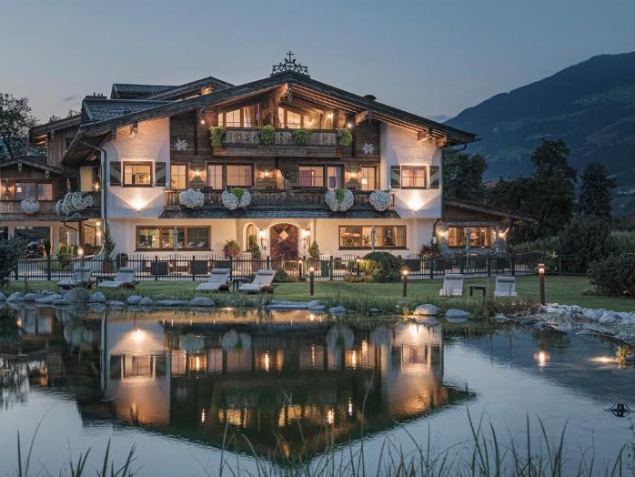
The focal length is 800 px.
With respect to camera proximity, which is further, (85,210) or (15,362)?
(85,210)

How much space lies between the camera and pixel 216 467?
7883mm

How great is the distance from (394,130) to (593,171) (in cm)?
2571

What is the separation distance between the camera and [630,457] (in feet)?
26.2

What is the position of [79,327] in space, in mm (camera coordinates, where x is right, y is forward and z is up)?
(-5610, 18725, -2089)

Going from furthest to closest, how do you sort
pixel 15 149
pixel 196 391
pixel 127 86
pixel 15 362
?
pixel 15 149
pixel 127 86
pixel 15 362
pixel 196 391

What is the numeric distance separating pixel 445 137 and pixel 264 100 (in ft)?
29.3

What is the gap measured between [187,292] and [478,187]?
39282 mm

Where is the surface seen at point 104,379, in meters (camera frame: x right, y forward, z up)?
(-3.37, 12.55, -2.22)

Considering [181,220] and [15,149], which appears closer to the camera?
[181,220]

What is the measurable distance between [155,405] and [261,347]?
4.96 m

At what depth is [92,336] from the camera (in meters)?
17.2

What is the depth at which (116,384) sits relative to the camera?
12092mm

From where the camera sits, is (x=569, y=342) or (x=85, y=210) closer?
(x=569, y=342)

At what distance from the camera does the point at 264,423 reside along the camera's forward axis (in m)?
9.56

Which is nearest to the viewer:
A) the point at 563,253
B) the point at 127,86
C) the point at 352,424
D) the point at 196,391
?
the point at 352,424

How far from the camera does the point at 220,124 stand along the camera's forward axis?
36.8 metres

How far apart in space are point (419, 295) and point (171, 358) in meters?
11.2

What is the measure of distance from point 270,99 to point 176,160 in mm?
5420

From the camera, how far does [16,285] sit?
2724 cm

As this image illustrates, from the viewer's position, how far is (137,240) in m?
36.3

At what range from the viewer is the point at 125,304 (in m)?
23.4

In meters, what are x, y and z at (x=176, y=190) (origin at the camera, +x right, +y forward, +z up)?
(-6.32, 35.68, 2.15)
